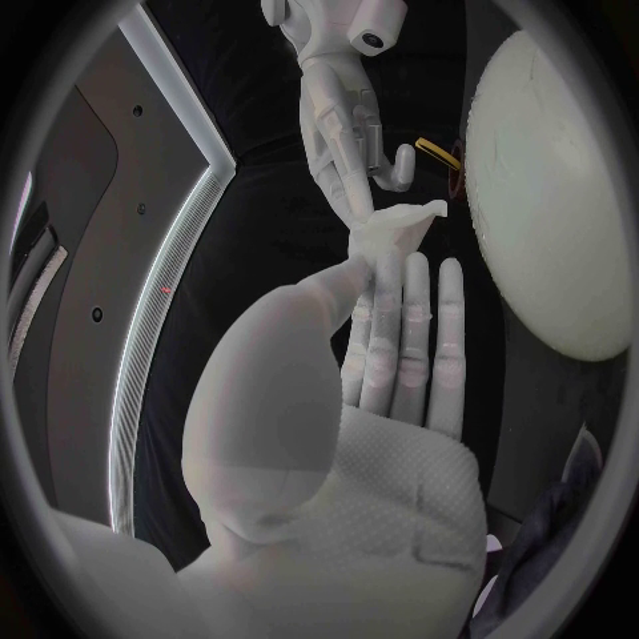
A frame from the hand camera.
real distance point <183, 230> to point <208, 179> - 34.6 centimetres
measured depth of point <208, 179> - 98.2 centimetres
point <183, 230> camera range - 95.3 centimetres
